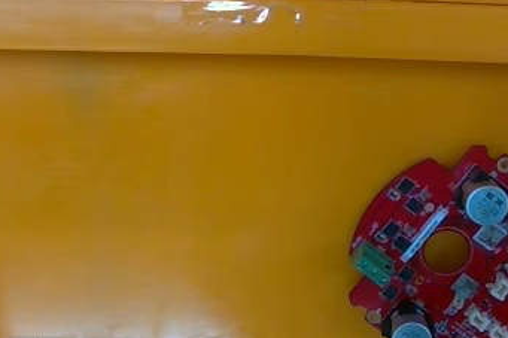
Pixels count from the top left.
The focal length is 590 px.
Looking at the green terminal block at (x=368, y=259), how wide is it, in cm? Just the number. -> 1.8
